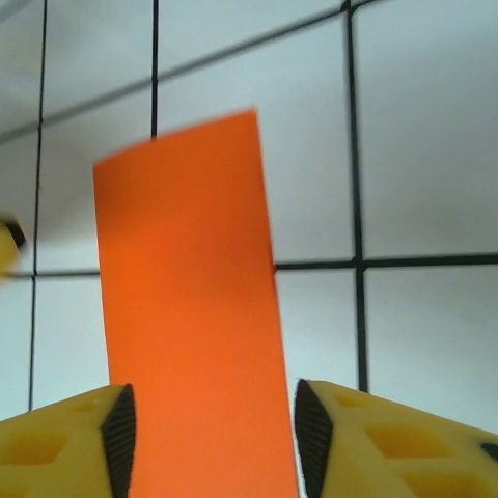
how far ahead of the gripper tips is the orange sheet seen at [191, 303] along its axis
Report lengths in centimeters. 9.2
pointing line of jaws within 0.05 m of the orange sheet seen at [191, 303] yes
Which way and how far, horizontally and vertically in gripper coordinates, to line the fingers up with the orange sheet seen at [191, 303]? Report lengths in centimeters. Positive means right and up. (-0.9, -3.3)
